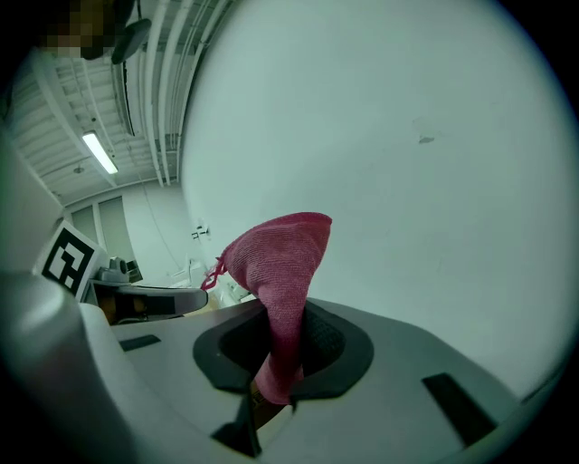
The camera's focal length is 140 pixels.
How far off is the point at (x=293, y=158) from whoever took this picture (m)? Return JSON.

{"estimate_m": 0.342}

Along the viewing direction, how far away is the pink cloth at (x=282, y=264) (m)? Return JSON.

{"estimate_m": 0.090}

From the point at (x=218, y=215), how far is the point at (x=293, y=158) (m)? Return JSON.

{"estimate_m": 0.833}

Estimate the distance from the camera to the point at (x=270, y=287). Report lengths in m. Return JSON.

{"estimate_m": 0.084}

What's the distance from my viewpoint to the point at (x=218, y=215) (m)? Return JSON.

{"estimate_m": 0.969}

Camera distance of the point at (x=307, y=265) (m)? Return JSON.

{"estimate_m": 0.094}

How far from the camera would you say the point at (x=175, y=255) is (m)? Return JSON.

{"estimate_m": 2.669}

